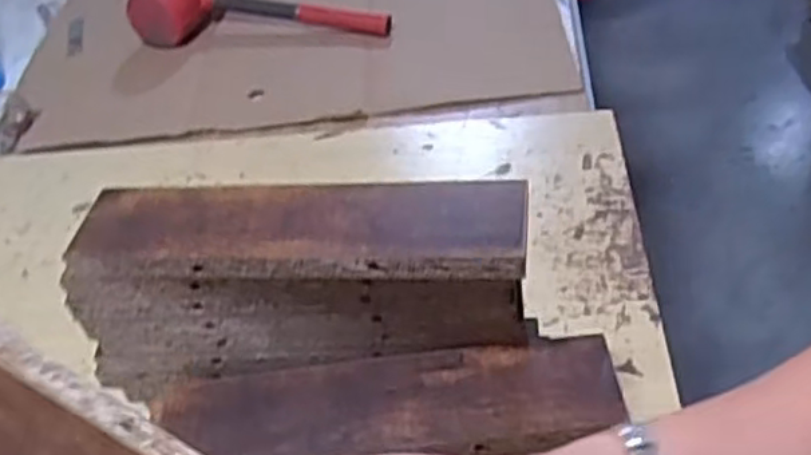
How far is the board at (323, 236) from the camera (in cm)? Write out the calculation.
Endpoints: (80, 230), (526, 230)
True size ≈ 24.3 cm
Apparent size = 526 - 80 = 446 px
Focal length ≈ 860 px
Depth = focal length × true size / apparent size = 860 × 24.3 / 446 = 46.9 cm
